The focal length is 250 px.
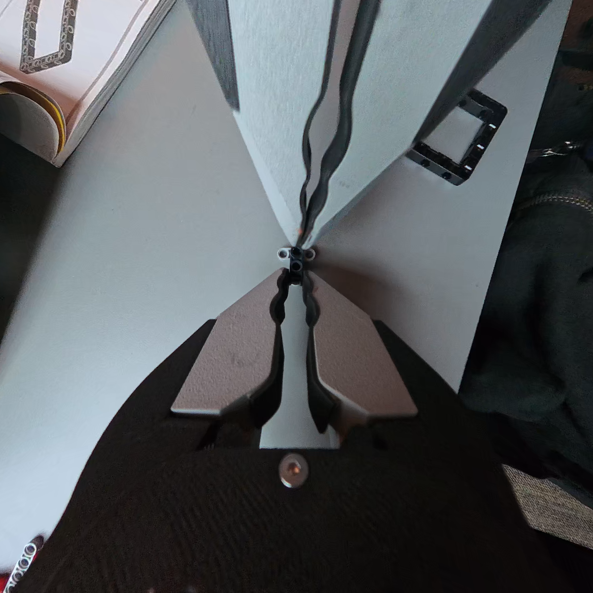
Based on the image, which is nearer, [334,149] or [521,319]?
[334,149]

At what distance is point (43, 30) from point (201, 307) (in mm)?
201

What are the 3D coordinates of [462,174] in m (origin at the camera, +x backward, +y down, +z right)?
(-0.156, -0.077, 0.104)

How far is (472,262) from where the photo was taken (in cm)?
16.2

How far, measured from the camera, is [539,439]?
7.19 inches

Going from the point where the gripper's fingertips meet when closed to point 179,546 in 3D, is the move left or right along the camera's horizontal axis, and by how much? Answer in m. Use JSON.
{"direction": "left", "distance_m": 0.019}

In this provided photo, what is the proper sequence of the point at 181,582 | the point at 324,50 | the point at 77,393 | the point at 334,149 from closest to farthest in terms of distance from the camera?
the point at 181,582
the point at 324,50
the point at 334,149
the point at 77,393

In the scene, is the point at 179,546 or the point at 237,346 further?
the point at 237,346

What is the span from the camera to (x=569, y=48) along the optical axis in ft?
2.46

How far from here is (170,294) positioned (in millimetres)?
158

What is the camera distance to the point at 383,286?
0.527 ft

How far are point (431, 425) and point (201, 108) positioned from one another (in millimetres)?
209

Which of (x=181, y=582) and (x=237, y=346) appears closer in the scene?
(x=181, y=582)

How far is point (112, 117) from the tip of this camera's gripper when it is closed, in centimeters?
15.7

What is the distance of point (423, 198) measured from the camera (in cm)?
16.3

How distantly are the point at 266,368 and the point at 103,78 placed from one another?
0.21 meters

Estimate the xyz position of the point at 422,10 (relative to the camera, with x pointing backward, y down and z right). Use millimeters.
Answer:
(-57, -65, 29)

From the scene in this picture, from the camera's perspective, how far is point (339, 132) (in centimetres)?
8.9

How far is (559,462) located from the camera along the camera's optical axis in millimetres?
174

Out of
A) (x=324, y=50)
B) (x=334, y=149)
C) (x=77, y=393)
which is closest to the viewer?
(x=324, y=50)

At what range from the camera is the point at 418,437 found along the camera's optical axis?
5.9 cm

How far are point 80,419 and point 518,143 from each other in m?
0.33

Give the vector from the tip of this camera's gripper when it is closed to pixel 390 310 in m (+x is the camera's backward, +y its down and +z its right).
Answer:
(-0.008, 0.024, 0.061)

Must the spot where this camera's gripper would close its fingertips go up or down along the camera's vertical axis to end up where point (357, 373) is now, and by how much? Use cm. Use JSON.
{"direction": "down", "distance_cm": 3.8}

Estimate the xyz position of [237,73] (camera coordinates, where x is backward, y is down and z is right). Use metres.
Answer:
(-0.067, -0.060, -0.016)

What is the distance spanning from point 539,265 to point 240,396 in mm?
193

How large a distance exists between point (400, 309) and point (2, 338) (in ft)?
0.82
